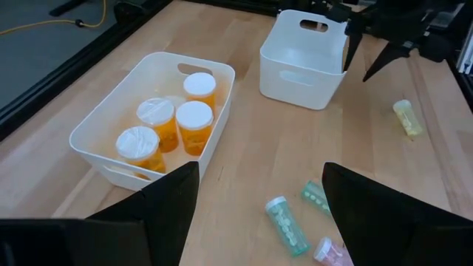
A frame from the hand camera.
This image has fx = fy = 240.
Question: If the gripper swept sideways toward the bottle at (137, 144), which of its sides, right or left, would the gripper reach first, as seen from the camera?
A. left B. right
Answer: B.

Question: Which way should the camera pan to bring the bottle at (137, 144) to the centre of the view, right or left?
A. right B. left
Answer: B.

